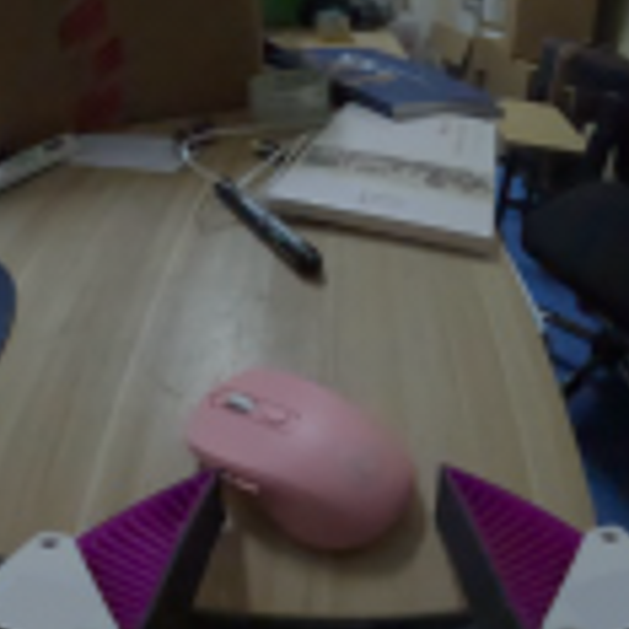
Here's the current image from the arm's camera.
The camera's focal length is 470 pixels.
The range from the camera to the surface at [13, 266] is 34.2 cm.
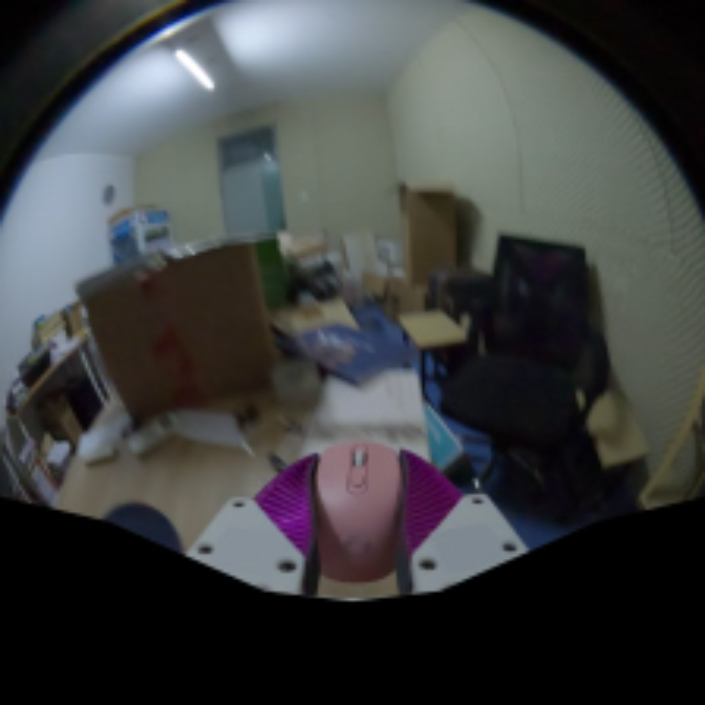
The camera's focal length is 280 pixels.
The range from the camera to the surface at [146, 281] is 40.1 cm.
